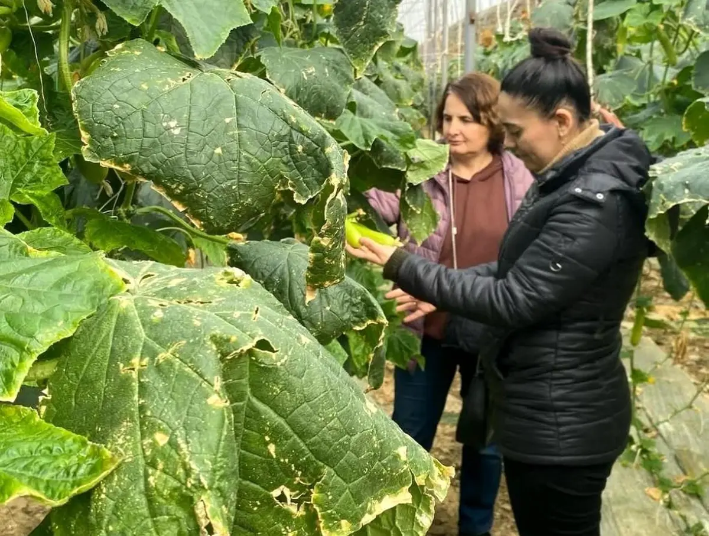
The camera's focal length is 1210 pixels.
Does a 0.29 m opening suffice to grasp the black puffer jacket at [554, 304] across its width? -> no
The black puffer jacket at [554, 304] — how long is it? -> 0.63 m
